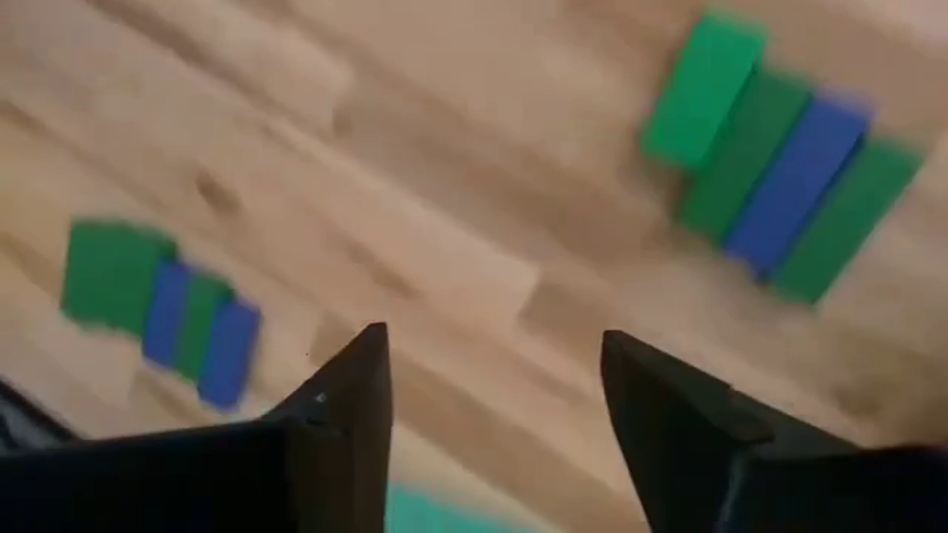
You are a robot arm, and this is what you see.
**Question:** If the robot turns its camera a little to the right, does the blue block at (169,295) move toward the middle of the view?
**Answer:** No

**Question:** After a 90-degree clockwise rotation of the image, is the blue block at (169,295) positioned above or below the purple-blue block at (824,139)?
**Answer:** Above

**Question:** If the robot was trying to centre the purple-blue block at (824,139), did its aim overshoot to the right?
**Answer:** No

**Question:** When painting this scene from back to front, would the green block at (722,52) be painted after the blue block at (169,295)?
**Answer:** Yes

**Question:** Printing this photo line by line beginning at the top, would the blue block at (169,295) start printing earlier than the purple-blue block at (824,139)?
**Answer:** No

